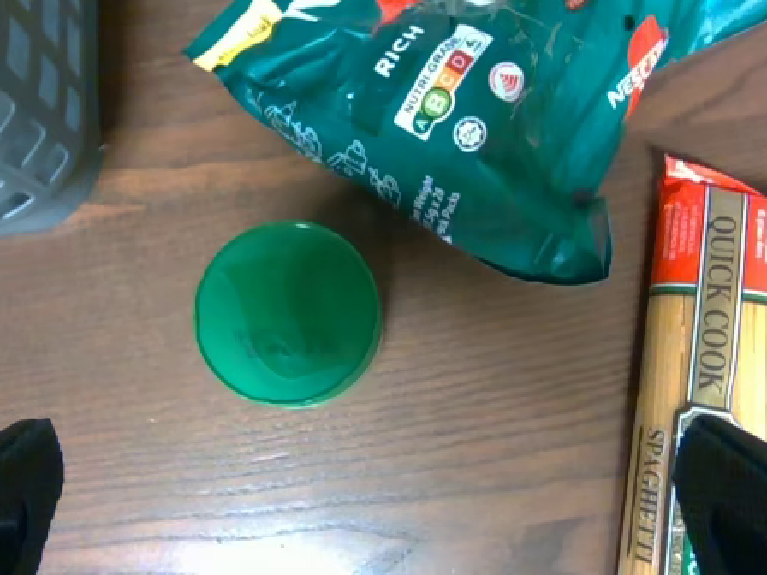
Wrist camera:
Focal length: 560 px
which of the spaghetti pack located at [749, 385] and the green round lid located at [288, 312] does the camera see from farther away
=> The spaghetti pack.
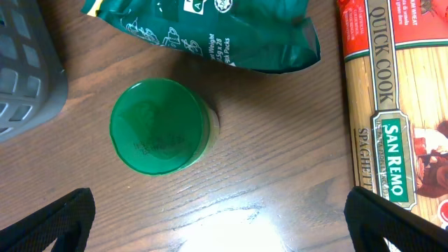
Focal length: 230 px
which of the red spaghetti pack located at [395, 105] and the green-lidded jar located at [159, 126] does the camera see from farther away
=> The red spaghetti pack.
